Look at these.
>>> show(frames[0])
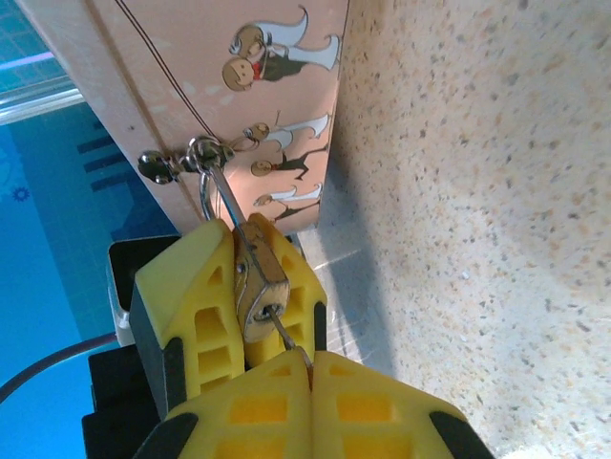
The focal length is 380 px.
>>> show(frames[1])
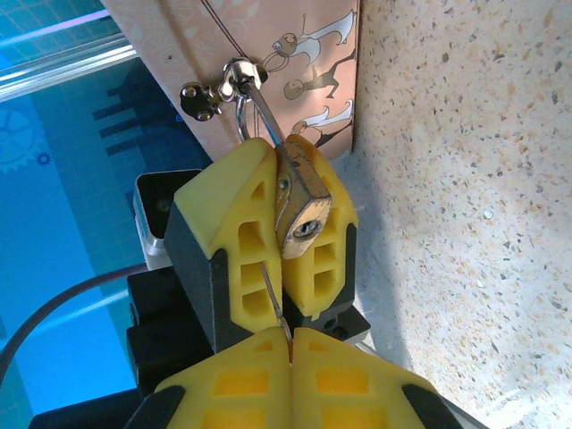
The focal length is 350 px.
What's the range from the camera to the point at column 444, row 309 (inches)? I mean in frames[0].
7.5 inches
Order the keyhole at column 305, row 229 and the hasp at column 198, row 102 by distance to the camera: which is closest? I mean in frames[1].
the keyhole
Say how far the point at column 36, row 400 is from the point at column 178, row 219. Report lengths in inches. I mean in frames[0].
27.2 inches
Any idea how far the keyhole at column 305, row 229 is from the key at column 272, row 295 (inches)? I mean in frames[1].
1.0 inches
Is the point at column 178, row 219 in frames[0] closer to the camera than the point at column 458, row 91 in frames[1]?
no
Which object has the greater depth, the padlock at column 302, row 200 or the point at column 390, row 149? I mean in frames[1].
the point at column 390, row 149
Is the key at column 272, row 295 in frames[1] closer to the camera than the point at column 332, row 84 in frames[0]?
yes
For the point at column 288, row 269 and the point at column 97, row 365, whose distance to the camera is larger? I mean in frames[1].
the point at column 97, row 365
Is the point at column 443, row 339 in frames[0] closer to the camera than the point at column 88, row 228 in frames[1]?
yes
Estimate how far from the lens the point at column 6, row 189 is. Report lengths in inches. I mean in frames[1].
27.9 inches
